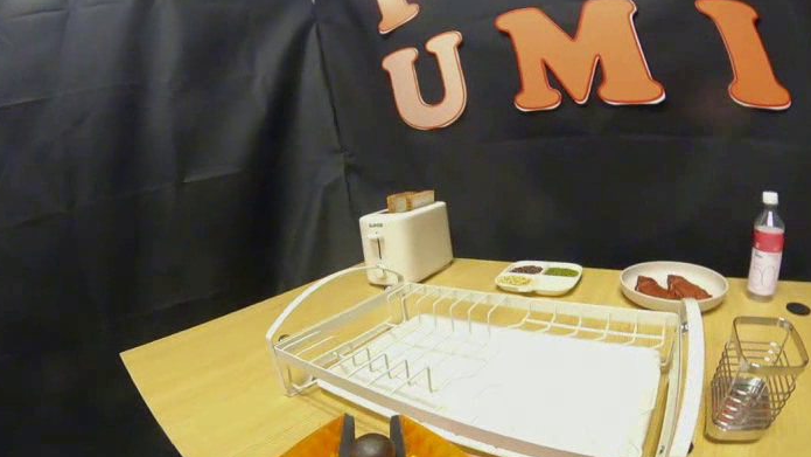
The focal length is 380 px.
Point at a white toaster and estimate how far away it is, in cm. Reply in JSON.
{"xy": [407, 237], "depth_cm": 69.5}
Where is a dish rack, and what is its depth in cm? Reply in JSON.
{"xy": [542, 380], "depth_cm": 36.4}
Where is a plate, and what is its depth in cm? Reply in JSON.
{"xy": [526, 284], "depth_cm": 62.9}
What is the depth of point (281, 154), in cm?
107.1
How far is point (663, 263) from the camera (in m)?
0.550
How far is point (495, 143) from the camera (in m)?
0.816
